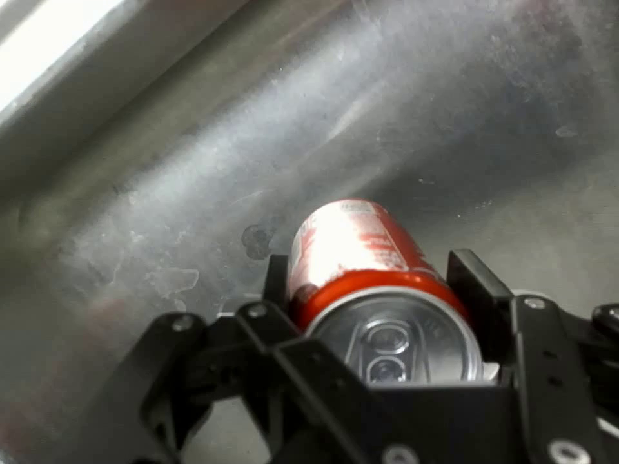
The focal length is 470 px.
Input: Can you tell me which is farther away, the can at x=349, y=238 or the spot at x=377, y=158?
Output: The spot at x=377, y=158.
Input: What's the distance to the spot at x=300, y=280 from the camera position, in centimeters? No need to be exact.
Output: 16cm.
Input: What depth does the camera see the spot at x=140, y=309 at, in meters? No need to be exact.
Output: 0.31m.
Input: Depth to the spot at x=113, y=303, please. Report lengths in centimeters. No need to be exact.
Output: 30cm.
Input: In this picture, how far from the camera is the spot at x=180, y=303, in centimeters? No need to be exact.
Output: 31cm.
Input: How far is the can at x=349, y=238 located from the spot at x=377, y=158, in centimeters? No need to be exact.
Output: 12cm.
